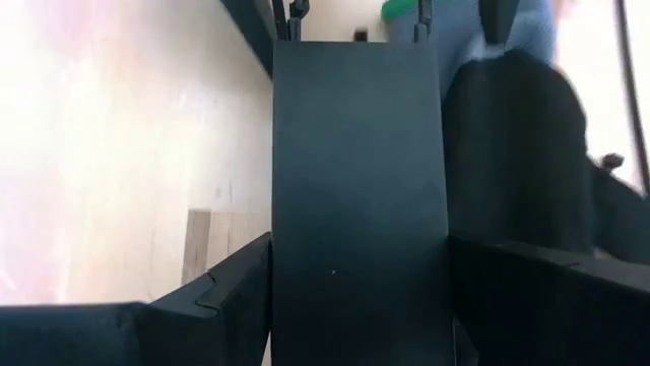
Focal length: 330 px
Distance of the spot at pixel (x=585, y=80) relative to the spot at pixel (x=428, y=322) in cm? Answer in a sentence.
The estimated distance from the spot at pixel (x=585, y=80) to the spot at pixel (x=428, y=322) is 16.4 cm.

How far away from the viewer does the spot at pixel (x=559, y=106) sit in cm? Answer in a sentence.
The depth of the spot at pixel (x=559, y=106) is 15.4 cm.

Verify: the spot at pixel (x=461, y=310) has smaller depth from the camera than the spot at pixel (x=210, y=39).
Yes.

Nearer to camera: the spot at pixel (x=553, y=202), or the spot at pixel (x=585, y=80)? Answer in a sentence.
Comparing the spot at pixel (x=553, y=202) and the spot at pixel (x=585, y=80), the smaller distance from the camera belongs to the spot at pixel (x=553, y=202).

